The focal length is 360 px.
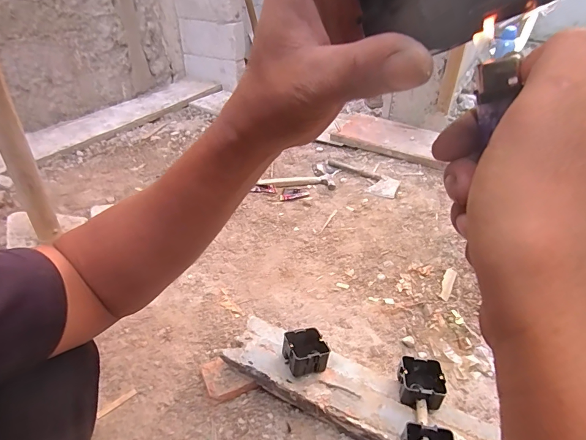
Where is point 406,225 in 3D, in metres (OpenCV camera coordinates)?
(0.380, 0.017, 1.192)

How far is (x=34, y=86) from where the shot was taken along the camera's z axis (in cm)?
165.2

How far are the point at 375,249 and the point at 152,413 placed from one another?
71.2 centimetres

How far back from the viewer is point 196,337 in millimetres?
819

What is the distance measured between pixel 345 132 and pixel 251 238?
2.928 feet

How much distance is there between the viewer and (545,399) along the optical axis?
0.095 m

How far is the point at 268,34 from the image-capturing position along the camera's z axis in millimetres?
178

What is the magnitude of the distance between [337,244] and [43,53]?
1.594 m

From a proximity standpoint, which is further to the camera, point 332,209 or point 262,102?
point 332,209

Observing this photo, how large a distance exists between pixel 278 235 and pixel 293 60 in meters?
0.973

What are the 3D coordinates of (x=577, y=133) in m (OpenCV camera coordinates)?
(0.080, -0.024, 0.100)

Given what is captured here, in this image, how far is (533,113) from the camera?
10.8 cm

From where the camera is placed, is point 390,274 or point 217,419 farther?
point 390,274

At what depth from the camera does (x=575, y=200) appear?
3.83 inches

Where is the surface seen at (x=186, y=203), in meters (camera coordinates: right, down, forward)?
(-0.079, -0.012, 0.264)

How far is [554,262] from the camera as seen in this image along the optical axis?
96 mm

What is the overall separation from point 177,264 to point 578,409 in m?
0.280

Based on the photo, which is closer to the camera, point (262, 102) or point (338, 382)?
point (262, 102)

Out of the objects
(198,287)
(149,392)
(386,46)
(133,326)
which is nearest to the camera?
(386,46)

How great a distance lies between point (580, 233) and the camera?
9.5 cm

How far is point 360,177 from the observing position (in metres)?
1.448

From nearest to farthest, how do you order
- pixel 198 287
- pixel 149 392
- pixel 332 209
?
pixel 149 392
pixel 198 287
pixel 332 209

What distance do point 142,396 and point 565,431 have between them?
77.4cm
